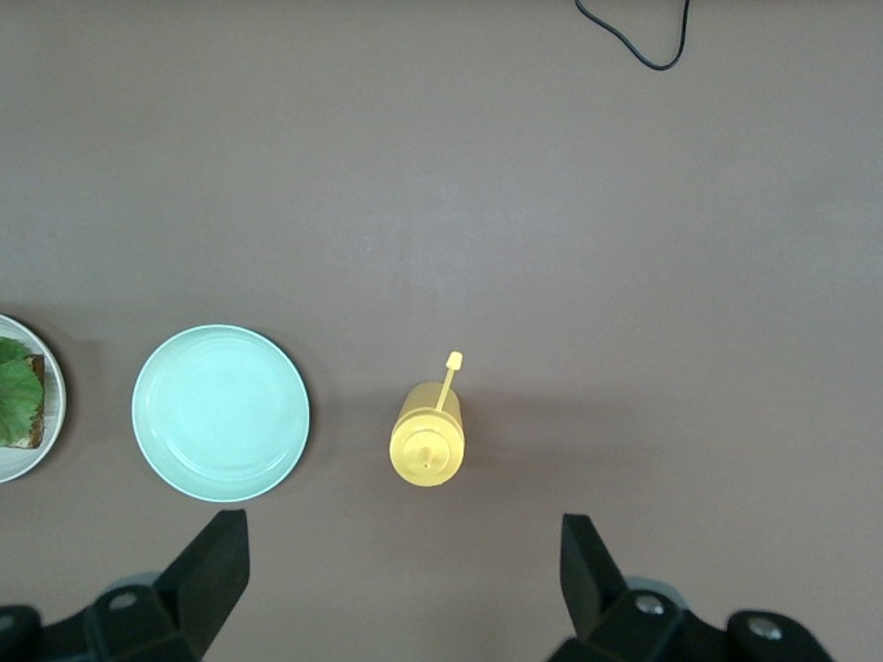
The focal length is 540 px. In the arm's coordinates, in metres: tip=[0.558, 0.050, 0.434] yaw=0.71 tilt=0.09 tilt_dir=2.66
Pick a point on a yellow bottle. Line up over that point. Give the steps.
Yellow bottle: at (429, 442)
Going straight down, the gripper lands at: (444, 372)
Offset right in the image ≈ -0.009 m
Offset up in the image ≈ -0.038 m
Image right, in the arm's axes = (cos(yaw), sin(yaw)) = (cos(0.71), sin(0.71)) = (0.758, 0.652)
Image up, in the arm's axes = (-sin(yaw), cos(yaw)) = (-0.652, 0.758)
Move = offset right × image right + offset up × image up = -0.009 × (0.758, 0.652) + (-0.038) × (-0.652, 0.758) = (0.018, -0.035) m
Target = tip + move = (0.558, 0.050) + (0.018, -0.035) = (0.576, 0.015) m
Length of the move = √(0.018² + (-0.035)²) = 0.039 m
Lined up before the move (within 0.02 m)? 0.039 ≥ 0.02, so no
